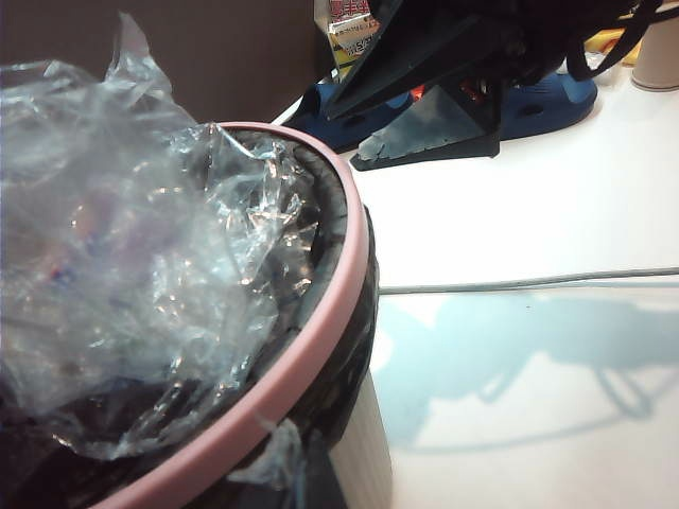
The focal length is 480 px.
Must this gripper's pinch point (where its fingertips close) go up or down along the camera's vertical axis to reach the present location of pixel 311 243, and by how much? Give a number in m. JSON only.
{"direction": "up", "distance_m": 0.043}

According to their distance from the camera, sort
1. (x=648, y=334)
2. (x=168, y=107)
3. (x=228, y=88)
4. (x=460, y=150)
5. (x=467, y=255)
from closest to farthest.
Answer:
(x=168, y=107), (x=460, y=150), (x=648, y=334), (x=467, y=255), (x=228, y=88)

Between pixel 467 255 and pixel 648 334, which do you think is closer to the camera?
pixel 648 334

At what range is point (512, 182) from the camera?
2.006 ft

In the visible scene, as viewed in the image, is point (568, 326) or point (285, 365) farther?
point (568, 326)

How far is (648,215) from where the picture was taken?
51.9cm

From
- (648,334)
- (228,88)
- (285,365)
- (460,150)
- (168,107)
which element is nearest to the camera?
(285,365)

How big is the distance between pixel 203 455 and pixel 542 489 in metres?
0.302

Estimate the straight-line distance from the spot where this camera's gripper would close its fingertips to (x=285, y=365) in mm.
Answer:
54

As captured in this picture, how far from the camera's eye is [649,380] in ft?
1.282

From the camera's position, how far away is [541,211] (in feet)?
1.842

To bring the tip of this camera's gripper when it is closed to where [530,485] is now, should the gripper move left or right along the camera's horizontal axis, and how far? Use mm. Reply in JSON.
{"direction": "right", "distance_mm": 143}

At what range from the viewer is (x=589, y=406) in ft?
1.268

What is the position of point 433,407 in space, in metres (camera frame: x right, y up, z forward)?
(0.073, -0.131, 0.416)

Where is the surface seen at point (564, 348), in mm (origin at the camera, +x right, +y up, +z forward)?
(192, -82, 429)

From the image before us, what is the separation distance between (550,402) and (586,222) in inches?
9.06

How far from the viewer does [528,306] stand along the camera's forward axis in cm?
46.9

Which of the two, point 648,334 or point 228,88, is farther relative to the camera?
point 228,88

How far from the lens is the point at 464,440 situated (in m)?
0.390

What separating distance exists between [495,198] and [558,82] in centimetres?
21.7

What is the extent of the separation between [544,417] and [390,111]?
19.41 inches

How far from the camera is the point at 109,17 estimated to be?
57.4 centimetres

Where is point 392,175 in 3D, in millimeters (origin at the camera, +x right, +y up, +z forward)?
(62, 115, 687)

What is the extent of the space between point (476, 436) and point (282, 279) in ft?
0.919

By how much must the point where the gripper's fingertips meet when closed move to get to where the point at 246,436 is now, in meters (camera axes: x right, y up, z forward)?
(-0.022, -0.017, 0.051)

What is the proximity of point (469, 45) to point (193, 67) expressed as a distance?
0.580m

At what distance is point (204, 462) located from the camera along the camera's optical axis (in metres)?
0.139
